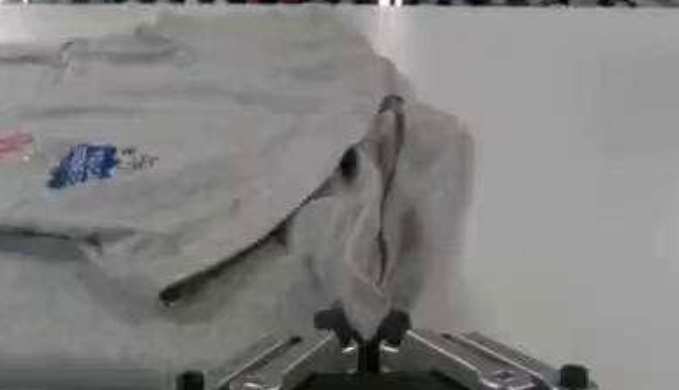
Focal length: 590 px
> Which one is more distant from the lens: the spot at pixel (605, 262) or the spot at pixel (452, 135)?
spot at pixel (452, 135)
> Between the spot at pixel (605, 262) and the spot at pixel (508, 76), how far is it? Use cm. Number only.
21.9
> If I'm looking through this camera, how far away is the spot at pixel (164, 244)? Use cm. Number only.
25.5
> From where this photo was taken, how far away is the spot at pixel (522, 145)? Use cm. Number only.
36.1
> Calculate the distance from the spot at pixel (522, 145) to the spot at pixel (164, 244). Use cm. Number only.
22.3
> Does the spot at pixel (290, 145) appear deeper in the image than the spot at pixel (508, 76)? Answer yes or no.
no
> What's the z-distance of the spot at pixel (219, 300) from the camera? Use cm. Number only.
22.8
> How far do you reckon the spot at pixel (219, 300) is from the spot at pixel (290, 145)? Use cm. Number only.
12.8
